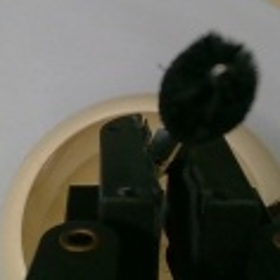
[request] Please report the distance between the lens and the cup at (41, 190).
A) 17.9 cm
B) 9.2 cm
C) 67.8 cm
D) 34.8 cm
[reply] A
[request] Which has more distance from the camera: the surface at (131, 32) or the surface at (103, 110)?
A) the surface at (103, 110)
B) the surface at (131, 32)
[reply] B
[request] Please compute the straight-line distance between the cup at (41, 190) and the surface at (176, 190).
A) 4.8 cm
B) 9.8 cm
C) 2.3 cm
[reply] B
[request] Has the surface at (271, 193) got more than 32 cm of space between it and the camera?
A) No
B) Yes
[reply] A
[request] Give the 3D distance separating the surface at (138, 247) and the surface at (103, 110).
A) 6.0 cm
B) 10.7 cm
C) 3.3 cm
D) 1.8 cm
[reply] B
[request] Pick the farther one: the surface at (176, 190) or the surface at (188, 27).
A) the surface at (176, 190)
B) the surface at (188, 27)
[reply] B
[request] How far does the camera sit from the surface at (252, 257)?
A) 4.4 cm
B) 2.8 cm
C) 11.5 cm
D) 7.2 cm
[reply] D
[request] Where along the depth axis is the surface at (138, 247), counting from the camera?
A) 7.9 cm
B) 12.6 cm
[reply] A
